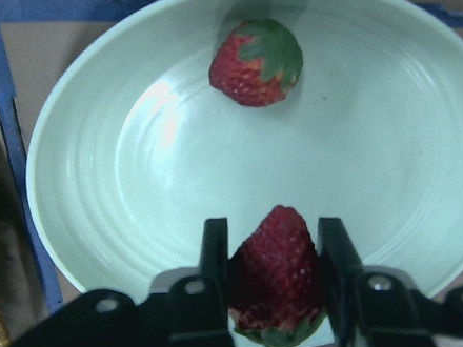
[request] Which way does the plate seen at column 389, row 141 need to move, left or right, to be horizontally centred in the photo?
A. right
B. left
[reply] B.
[request] What is the camera-frame offset (left/right, up/down, forward/back) of the strawberry seen at column 256, row 67 relative to the plate seen at column 389, row 141?
A. left: 0.059 metres, then down: 0.026 metres, then back: 0.049 metres
B. left: 0.059 metres, then up: 0.026 metres, then back: 0.049 metres
C. right: 0.059 metres, then up: 0.026 metres, then back: 0.049 metres
D. right: 0.059 metres, then down: 0.026 metres, then back: 0.049 metres
[reply] B.
